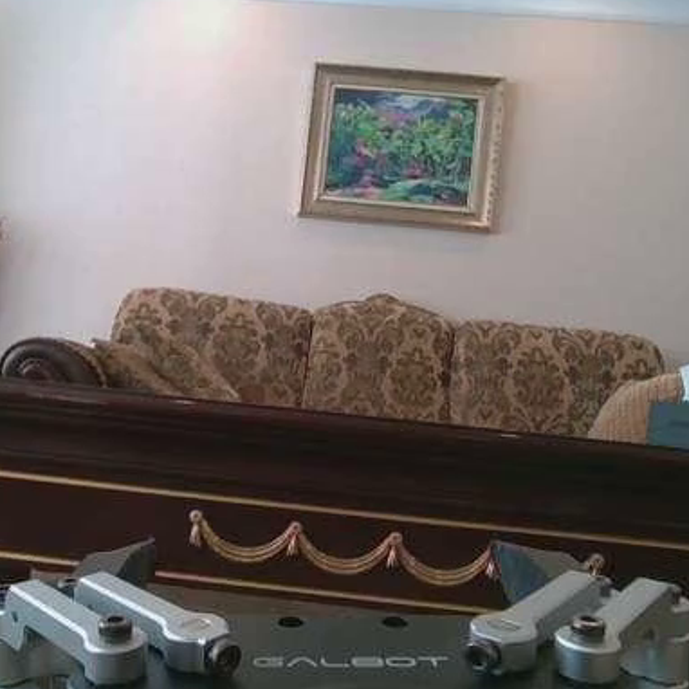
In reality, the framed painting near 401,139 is 0.779 m wide.
